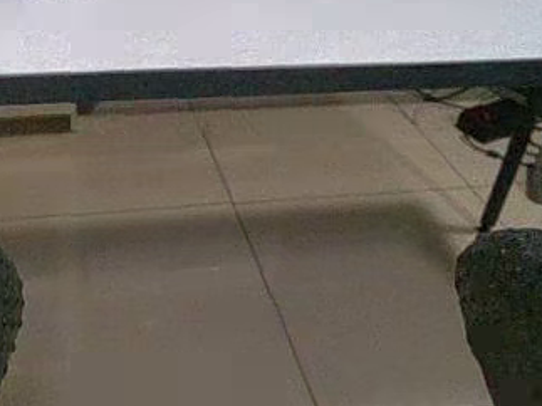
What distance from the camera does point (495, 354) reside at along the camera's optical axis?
9.6 cm

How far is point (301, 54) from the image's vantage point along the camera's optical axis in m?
0.337

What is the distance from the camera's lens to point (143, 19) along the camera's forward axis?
35.0cm

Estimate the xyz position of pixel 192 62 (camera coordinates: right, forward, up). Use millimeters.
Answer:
(-38, 317, 65)

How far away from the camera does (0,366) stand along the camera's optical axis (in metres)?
0.090

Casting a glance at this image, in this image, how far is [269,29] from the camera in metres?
0.359

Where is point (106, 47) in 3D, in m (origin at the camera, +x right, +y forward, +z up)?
(-0.079, 0.319, 0.074)

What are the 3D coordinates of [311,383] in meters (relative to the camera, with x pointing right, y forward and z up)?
(0.058, 1.045, -0.278)

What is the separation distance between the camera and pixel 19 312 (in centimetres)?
9.8

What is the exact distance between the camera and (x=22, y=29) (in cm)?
32.4

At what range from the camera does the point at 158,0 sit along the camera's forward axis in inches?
14.69

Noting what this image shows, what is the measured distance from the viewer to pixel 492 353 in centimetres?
9.7
